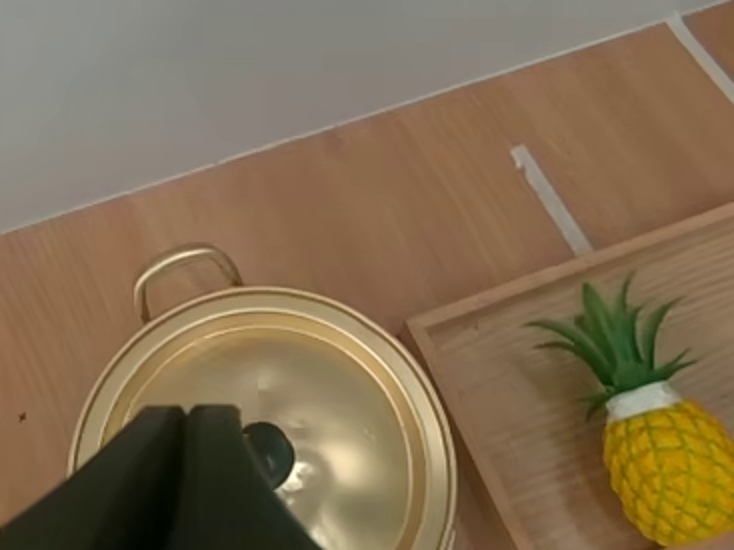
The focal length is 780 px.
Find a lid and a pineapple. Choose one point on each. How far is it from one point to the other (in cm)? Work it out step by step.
Lid: pixel (319, 423), depth: about 35.3 cm
Pineapple: pixel (669, 451), depth: about 35.7 cm
Offset across the image: about 16.3 cm
Depth offset = 35.7 - 35.3 = 0.4 cm
Distance = sqrt(offset across the image^2 + depth offset^2) = sqrt(16.3^2 + 0.4^2) = 16.3 cm
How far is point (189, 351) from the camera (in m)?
0.375
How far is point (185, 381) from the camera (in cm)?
36.7
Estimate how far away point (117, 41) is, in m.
0.369
